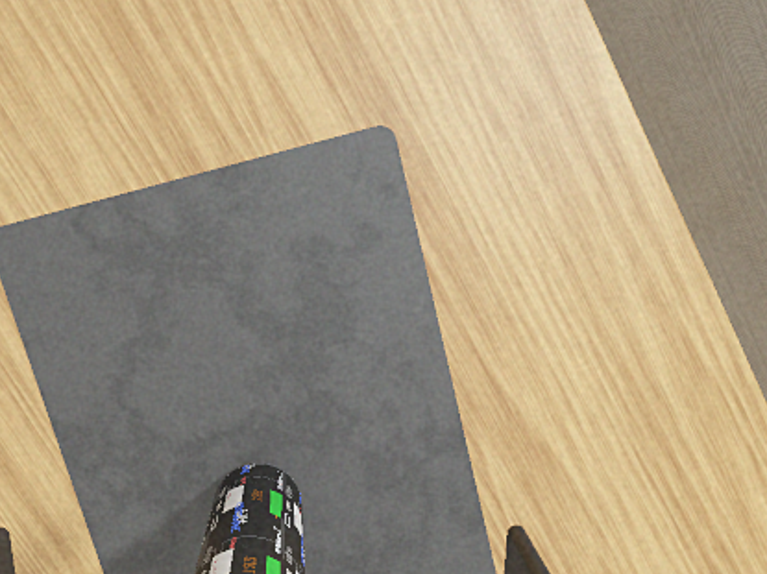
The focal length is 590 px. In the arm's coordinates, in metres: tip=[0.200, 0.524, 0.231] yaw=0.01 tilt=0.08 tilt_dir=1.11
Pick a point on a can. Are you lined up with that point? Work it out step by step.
Can: at (250, 573)
Going straight down, the gripper lands at: (279, 323)
Gap right in the image: about -0.012 m
Gap up in the image: about -0.085 m
Image right, in the arm's axes = (cos(yaw), sin(yaw)) = (cos(0.01), sin(0.01)) = (1.000, 0.010)
Image up, in the arm's axes = (-sin(yaw), cos(yaw)) = (-0.010, 1.000)
Move = gap right * image right + gap up * image up = -0.012 * (1.000, 0.010) + (-0.085) * (-0.010, 1.000) = (-0.011, -0.085) m
Goal = tip + move = (0.200, 0.524) + (-0.011, -0.085) = (0.189, 0.439) m
Length of the move = sqrt((-0.011)^2 + (-0.085)^2) = 0.086 m
Lined up (within 0.02 m)? 0.086 >= 0.02, so no
